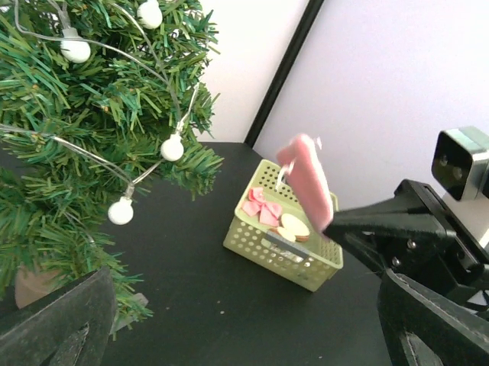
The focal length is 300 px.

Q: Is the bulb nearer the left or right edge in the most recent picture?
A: left
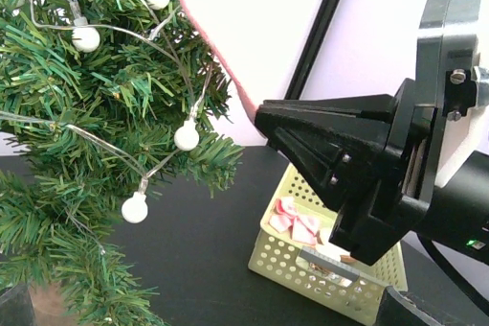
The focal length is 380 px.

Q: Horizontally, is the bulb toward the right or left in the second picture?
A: left
